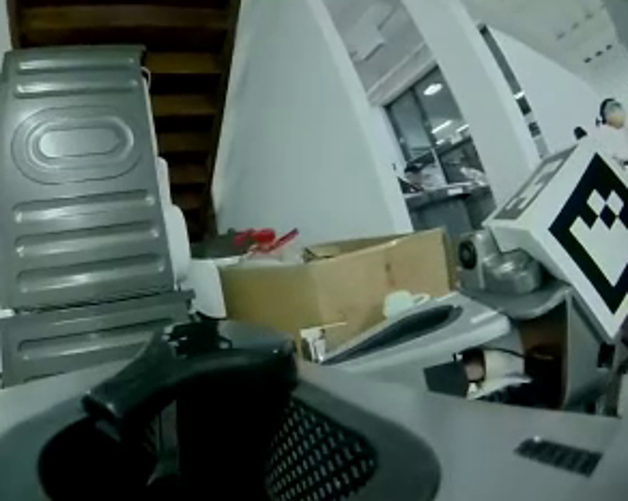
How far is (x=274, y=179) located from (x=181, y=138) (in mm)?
806

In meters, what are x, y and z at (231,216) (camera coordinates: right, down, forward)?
(-0.650, -0.273, 2.548)

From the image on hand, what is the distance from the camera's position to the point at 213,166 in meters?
2.38

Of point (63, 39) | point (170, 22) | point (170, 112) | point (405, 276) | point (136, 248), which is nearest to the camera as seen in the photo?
point (136, 248)

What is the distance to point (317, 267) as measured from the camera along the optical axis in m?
0.78

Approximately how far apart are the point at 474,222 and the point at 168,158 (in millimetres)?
2058

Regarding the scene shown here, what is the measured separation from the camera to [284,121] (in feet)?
5.68

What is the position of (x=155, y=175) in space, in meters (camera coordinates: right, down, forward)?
(-0.451, -0.219, 0.850)

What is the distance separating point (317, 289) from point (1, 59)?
7.196ft

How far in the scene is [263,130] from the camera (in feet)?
6.35

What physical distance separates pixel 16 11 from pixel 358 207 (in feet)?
6.33

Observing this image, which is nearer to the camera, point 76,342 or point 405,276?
point 76,342

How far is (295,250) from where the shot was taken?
1061 millimetres

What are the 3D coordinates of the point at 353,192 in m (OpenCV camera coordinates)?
(0.176, -0.246, 1.440)

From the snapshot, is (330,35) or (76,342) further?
(330,35)

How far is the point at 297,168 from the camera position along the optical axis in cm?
172.8

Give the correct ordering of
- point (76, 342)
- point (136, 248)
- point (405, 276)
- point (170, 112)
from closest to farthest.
point (76, 342), point (136, 248), point (405, 276), point (170, 112)

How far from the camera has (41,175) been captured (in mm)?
648

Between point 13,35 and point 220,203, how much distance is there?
2.00 m

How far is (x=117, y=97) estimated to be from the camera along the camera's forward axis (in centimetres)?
80.6

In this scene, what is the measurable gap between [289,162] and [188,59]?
0.93 metres

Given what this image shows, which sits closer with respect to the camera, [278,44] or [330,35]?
[330,35]

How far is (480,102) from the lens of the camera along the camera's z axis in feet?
5.72
